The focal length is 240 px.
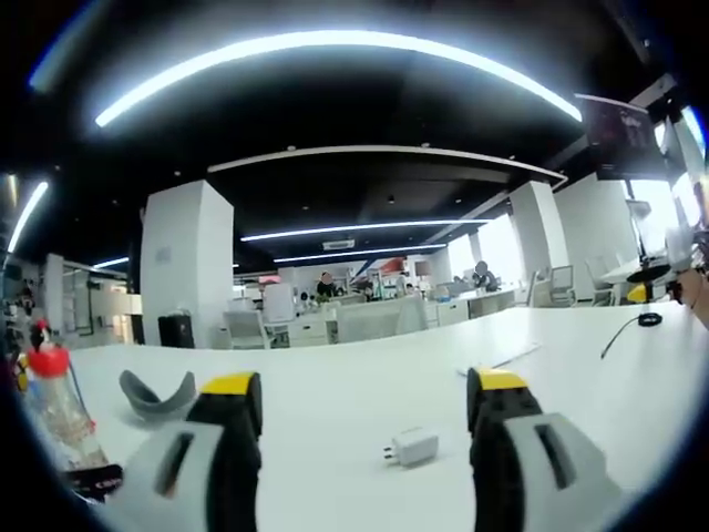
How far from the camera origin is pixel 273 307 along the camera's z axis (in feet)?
7.632

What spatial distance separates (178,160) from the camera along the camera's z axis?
2031 millimetres

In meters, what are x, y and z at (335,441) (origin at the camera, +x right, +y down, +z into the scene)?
(-0.036, 0.250, 0.261)

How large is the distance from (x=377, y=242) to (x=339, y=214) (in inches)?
46.84

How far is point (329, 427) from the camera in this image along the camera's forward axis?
0.305 m

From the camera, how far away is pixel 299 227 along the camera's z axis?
4.927 metres

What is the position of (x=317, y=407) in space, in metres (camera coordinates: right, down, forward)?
(-0.082, 0.272, 0.383)

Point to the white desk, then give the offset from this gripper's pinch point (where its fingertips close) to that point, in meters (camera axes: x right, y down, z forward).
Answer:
(332,367), offset (-0.079, 0.255, 0.527)

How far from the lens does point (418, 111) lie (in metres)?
2.190

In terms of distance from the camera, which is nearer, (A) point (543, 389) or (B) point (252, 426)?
(B) point (252, 426)

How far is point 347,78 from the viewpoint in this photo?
1674mm

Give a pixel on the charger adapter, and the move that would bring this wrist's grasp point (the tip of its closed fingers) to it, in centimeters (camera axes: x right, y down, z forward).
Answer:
(413, 447), offset (6.2, 15.2, 7.3)

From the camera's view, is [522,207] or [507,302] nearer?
[507,302]

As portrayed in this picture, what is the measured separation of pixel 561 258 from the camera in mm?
3300

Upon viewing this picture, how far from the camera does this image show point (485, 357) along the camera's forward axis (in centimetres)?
50.9

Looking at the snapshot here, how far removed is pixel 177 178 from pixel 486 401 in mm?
3562

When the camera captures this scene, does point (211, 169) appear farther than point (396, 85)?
Yes

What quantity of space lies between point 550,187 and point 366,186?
4.025m

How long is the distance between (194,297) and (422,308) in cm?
241.4
